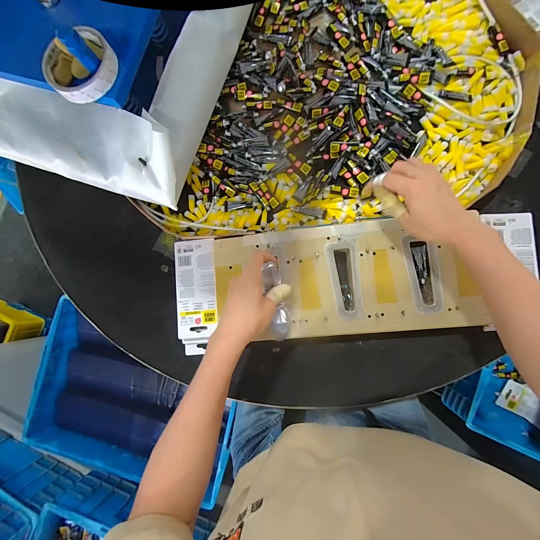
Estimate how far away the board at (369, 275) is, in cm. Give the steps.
Endpoints: (215, 296), (473, 278)
Physical span ≈ 38.3 cm
Span in pixels = √((473 - 215)² + (296 - 278)²) = 259 px
Focal length ≈ 250 px
Depth = focal length × physical span / span in pixels = 250 × 38.3 / 259 = 37.0 cm
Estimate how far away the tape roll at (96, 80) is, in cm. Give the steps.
Endpoints: (80, 26), (80, 104)
Physical span ≈ 9.9 cm
Span in pixels = 104 - 26 = 78 px
Depth = focal length × physical span / span in pixels = 250 × 9.9 / 78 = 31.7 cm
